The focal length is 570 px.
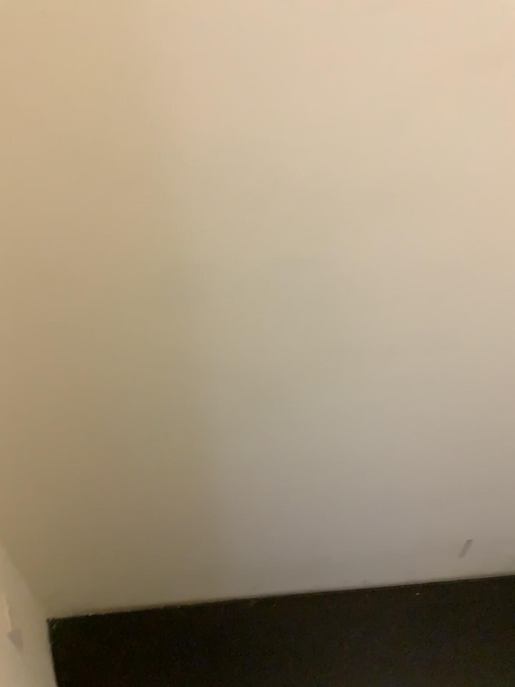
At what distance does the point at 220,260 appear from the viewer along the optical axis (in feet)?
2.84

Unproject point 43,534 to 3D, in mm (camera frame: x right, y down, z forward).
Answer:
(-474, 439, 1264)

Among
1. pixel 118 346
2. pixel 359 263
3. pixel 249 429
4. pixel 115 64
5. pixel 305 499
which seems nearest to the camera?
pixel 115 64

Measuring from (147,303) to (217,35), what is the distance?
1.32 ft

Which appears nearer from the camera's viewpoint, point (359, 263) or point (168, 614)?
point (359, 263)

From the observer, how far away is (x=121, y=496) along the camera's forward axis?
121 cm

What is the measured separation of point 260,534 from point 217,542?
0.10 meters

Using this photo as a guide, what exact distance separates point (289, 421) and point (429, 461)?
1.11 ft

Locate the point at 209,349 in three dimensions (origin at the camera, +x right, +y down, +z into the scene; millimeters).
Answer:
(-80, 22, 972)

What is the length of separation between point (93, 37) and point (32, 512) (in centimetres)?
95

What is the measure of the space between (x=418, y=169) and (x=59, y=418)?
75cm

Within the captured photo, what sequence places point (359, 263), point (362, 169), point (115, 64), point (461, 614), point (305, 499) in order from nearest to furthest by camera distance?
point (115, 64) → point (362, 169) → point (359, 263) → point (305, 499) → point (461, 614)

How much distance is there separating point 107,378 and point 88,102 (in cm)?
47

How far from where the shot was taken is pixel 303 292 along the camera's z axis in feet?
3.00

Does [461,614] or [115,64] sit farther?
[461,614]

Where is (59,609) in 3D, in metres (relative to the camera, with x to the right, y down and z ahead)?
(-0.51, 0.71, 1.48)

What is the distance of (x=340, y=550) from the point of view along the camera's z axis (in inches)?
55.1

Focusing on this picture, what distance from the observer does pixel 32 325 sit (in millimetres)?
914

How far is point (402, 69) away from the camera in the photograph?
0.71 m

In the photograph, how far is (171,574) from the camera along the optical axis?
1418 mm

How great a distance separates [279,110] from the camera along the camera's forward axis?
0.73 meters

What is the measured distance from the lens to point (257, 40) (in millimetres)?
678

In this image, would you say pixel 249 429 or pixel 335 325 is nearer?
pixel 335 325
